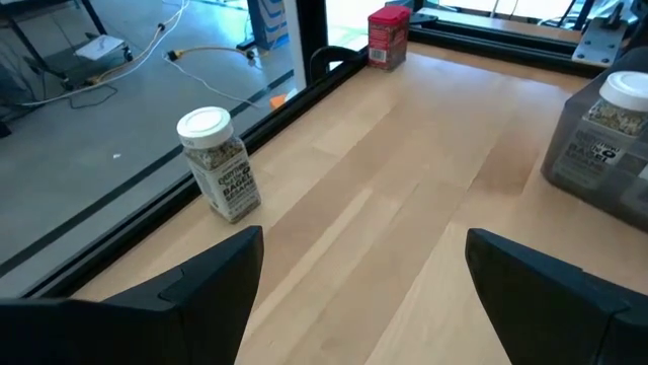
Is the tool tip left of the white lid located at [206, 130]?
Options: No | Yes
No
Estimate how far the white-lidded jar located at [215, 148] sits to the left or right of the gripper tips.
Options: left 11 cm | right 11 cm
left 11 cm
How much approach distance remains between the fingertips and the white-lidded jar located at [215, 148]?
Options: 11 cm | 17 cm
17 cm
Measured only along the gripper's pointing direction, how far away from the fingertips is the white lid located at [206, 130]?
Options: 17 cm | 8 cm | 72 cm | 35 cm
17 cm
